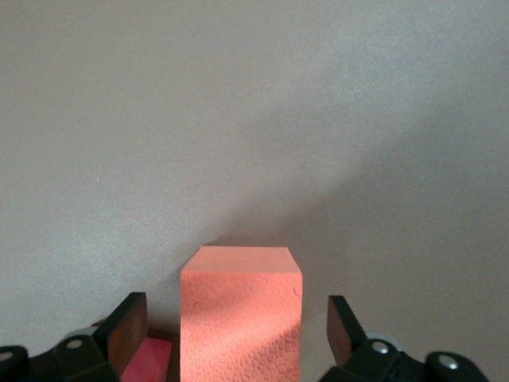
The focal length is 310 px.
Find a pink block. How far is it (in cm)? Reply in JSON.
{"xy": [241, 308], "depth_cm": 15.0}
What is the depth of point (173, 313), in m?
0.212
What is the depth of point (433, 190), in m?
0.209
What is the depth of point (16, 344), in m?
0.213
